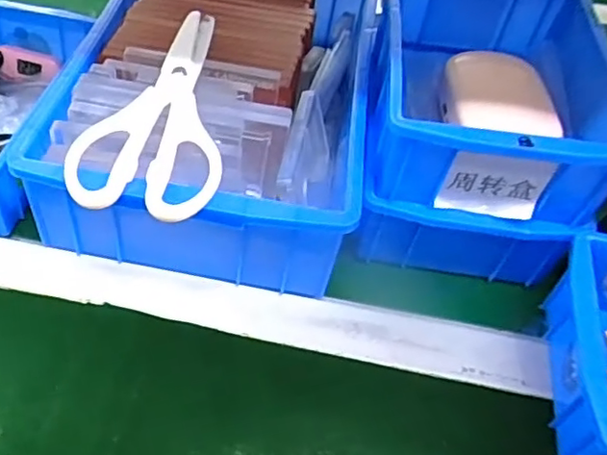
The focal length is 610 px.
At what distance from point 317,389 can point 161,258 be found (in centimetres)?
12.5

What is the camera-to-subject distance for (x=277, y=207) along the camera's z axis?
1.080 feet

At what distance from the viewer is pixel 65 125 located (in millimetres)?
359

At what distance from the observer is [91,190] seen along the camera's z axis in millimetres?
309

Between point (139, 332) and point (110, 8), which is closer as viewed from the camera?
point (139, 332)

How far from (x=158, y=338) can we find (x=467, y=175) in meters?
0.198

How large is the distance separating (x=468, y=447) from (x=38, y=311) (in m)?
0.259

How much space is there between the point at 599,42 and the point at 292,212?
22.1 cm

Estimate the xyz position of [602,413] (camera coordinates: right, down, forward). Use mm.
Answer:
(132, 84, 297)

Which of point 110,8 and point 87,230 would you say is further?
point 110,8

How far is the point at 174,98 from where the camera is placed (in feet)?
1.185

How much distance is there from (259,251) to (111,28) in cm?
20.3

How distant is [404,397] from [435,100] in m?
0.199

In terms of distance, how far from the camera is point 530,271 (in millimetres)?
411

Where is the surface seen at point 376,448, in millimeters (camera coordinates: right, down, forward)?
(38, 120, 333)

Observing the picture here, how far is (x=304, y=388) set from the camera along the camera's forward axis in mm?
349

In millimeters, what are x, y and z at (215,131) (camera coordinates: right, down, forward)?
(-55, -59, 374)

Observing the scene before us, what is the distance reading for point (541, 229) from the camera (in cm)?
37.1

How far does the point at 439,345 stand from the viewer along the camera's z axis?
1.255 ft

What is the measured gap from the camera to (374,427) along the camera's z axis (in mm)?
342
